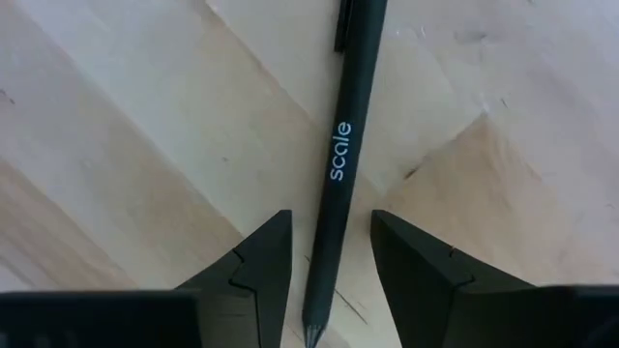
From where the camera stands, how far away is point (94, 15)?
9.8 centimetres

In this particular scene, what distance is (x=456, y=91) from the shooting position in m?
0.10

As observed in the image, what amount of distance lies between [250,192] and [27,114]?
0.08 m

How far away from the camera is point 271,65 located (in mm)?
99

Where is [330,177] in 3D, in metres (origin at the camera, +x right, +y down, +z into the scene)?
(0.007, 0.001, 0.100)

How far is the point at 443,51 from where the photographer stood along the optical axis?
97 mm

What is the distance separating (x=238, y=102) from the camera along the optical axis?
102 millimetres

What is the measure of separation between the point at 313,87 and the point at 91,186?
0.08 m

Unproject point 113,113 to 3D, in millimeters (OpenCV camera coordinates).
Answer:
(-64, -20, 104)

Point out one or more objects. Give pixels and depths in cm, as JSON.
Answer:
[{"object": "thin black pen", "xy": [338, 154], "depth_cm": 9.9}]

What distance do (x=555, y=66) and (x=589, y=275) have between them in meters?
0.07

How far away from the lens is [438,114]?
0.10m

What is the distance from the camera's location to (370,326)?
113 millimetres

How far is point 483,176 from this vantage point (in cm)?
10.3
